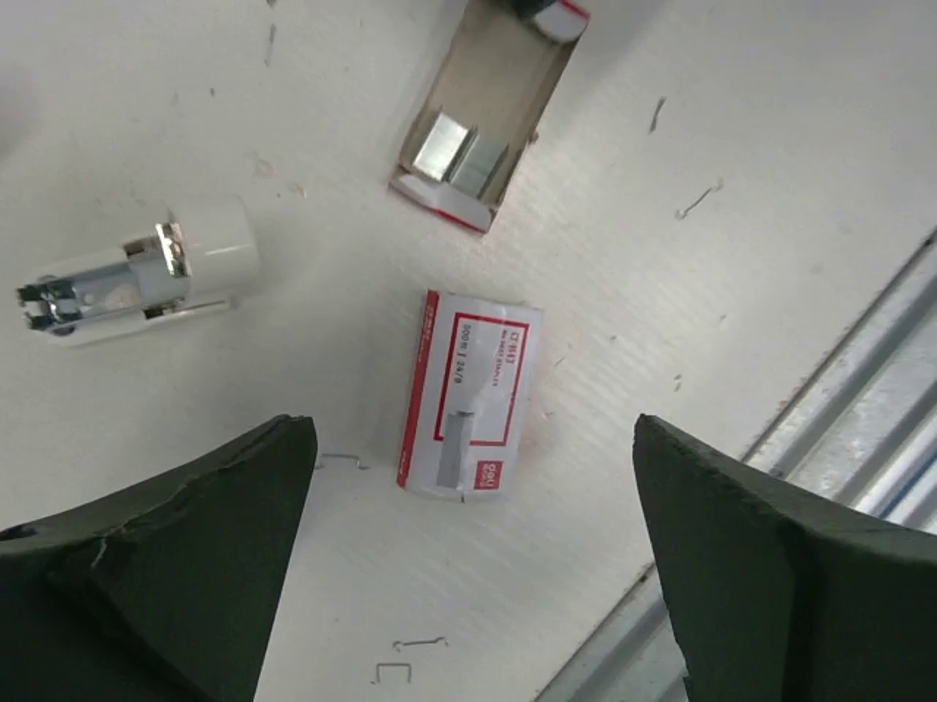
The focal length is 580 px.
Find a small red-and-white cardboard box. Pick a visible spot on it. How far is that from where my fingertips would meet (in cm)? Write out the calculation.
Where the fingertips would meet: at (469, 426), depth ≈ 14.9 cm
Small red-and-white cardboard box: at (502, 69), depth ≈ 19.4 cm
Ahead = object depth − fingertip depth = 19.4 − 14.9 = 4.5 cm
Right of the fingertips ≈ 1.1 cm
Down from the fingertips ≈ -11.6 cm
Total distance = √(ahead² + right² + down²) = √(4.5² + 1.1² + (-11.6)²) = 12.5 cm
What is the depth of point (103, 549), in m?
0.07
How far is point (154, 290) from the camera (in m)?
0.17
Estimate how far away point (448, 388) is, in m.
0.19
